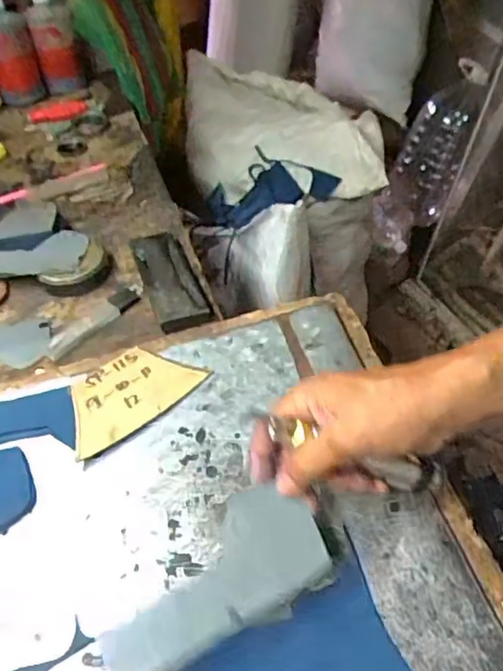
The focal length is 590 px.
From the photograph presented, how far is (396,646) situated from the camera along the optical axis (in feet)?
1.201

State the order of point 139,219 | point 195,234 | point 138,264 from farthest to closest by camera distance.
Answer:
point 195,234, point 139,219, point 138,264

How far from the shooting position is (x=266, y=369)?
511 millimetres

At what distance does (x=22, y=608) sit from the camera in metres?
0.398

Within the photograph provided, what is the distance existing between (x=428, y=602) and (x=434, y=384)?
147mm

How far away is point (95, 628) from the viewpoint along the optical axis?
1.252ft

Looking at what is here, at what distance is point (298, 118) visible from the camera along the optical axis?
1.178 m

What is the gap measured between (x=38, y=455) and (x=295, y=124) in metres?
0.892

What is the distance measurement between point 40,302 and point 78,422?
0.202 meters

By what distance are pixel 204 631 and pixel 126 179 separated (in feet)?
2.101

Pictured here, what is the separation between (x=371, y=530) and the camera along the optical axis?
0.412 m

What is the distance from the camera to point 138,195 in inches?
31.37

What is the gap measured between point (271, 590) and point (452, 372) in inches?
6.58

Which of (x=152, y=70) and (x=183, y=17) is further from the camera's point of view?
(x=183, y=17)

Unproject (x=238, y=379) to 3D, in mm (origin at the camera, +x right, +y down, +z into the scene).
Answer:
(-11, 38, 506)

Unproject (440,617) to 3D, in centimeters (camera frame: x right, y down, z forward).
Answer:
(11.9, 17.8, 37.3)

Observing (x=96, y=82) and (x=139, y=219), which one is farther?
(x=96, y=82)

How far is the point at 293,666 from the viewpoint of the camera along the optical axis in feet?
1.187

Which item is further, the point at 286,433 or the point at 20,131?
the point at 20,131

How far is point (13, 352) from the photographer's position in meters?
0.586

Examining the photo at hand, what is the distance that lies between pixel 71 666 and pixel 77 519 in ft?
0.325

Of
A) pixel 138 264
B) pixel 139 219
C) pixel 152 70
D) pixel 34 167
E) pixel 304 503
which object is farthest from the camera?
pixel 152 70

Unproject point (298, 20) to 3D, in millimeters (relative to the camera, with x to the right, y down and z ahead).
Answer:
(164, -1100, 2096)
